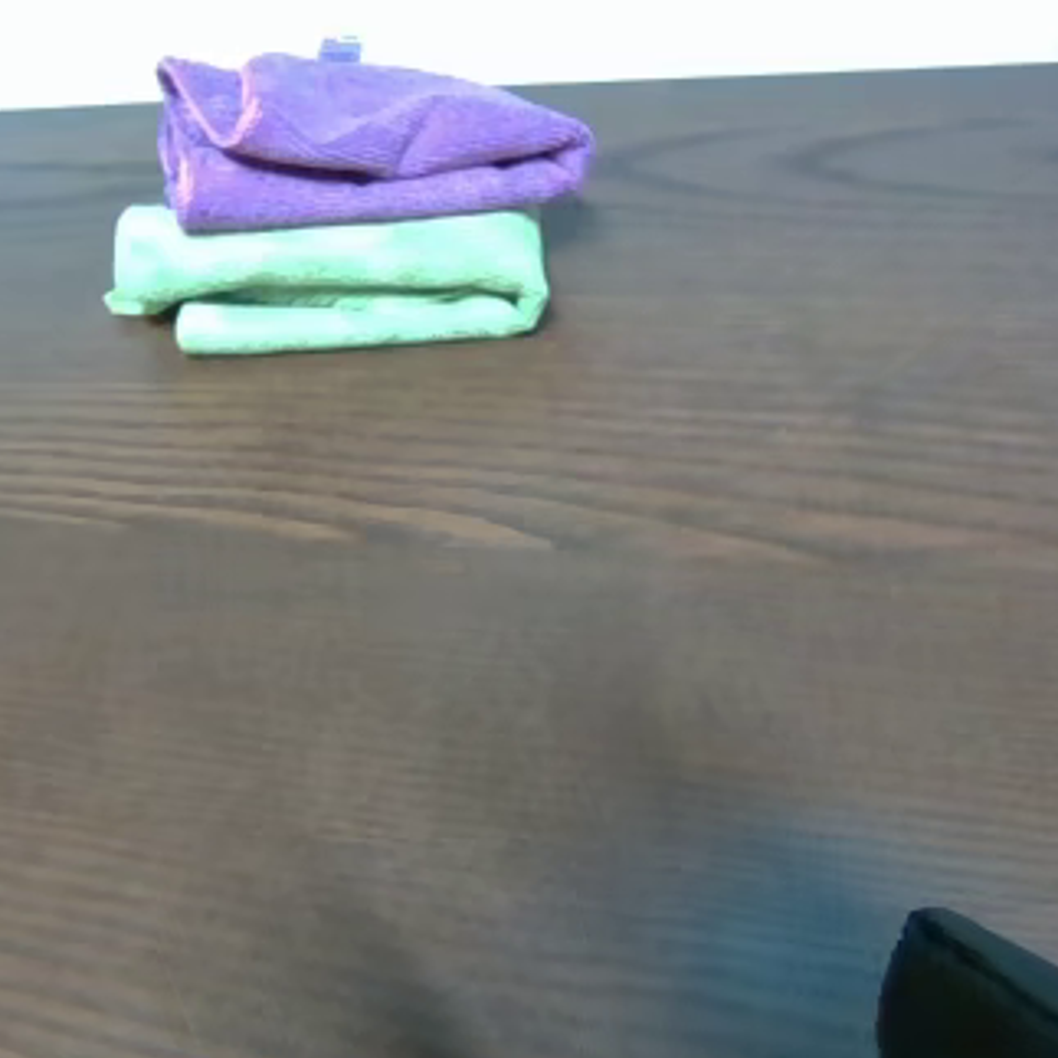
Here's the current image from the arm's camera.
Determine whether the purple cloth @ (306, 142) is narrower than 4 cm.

no

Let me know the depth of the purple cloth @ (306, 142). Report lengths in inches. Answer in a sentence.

Seen from the camera, the purple cloth @ (306, 142) lies at a depth of 14.4 in.

